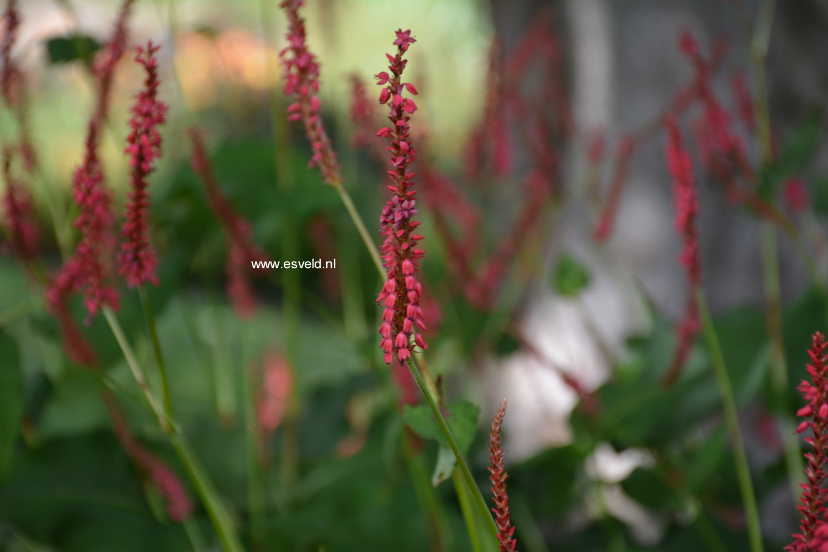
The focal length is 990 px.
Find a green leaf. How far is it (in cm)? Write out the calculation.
Location: (454, 419)
Opposite edges: (402, 418), (476, 425)
Size in pixels = sqrt((476 - 402)**2 + (425 - 418)**2) = 74 px
Physical size ~ 2.3 cm
Depth = focal length * physical size / size in pixels = 990 * 2.3 / 74 = 30.8 cm
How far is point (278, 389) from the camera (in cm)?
55.7
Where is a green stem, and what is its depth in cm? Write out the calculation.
Location: (779, 357)
Opposite edges: (764, 221), (794, 499)
Size in pixels = sqrt((794 - 764)**2 + (499 - 221)**2) = 280 px
Physical size ~ 13.4 cm
Depth = focal length * physical size / size in pixels = 990 * 13.4 / 280 = 47.4 cm
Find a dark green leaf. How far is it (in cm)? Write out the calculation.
Location: (71, 49)
Opposite edges: (46, 51), (100, 46)
Size in pixels = sqrt((100 - 46)**2 + (51 - 46)**2) = 54 px
Physical size ~ 2.5 cm
Depth = focal length * physical size / size in pixels = 990 * 2.5 / 54 = 45.8 cm
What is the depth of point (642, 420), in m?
0.44
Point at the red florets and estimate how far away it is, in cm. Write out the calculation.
Location: (399, 221)
Opposite edges: (399, 30), (402, 362)
Size in pixels = sqrt((402 - 399)**2 + (362 - 30)**2) = 332 px
Physical size ~ 8.6 cm
Depth = focal length * physical size / size in pixels = 990 * 8.6 / 332 = 25.6 cm
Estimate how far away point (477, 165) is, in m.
0.56
